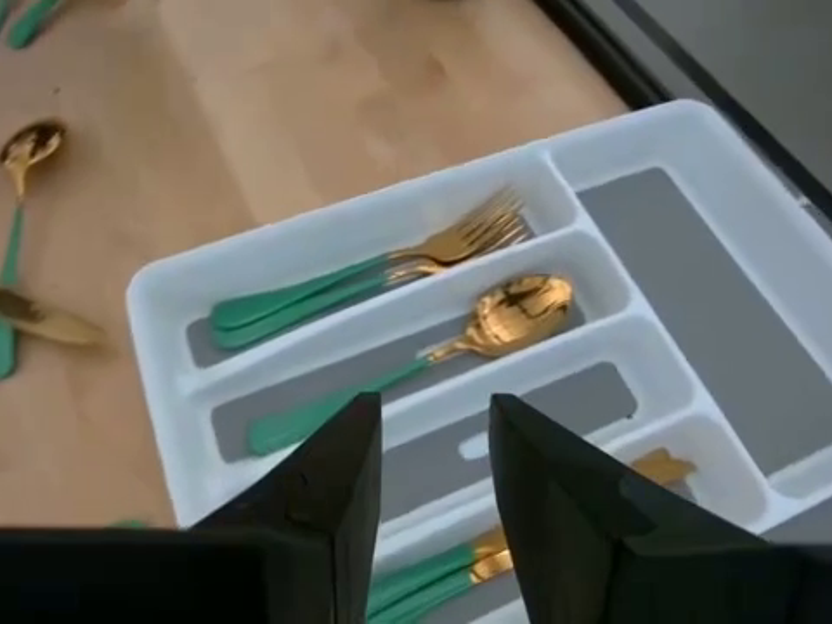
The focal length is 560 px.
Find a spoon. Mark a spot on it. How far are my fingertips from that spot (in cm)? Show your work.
Where the fingertips would meet: at (438, 413), depth: about 10.9 cm
Spoon: at (503, 312), depth: about 32.6 cm
Forward = object depth - fingertip depth = 32.6 - 10.9 = 21.7 cm
Right of the fingertips: about 5.9 cm
Down from the fingertips: about -2.1 cm
Total distance = sqrt(forward^2 + right^2 + down^2) = sqrt(21.7^2 + 5.9^2 + (-2.1)^2) = 22.6 cm
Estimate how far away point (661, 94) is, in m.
0.42
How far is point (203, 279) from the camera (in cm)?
32.0
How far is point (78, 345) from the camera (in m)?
0.33
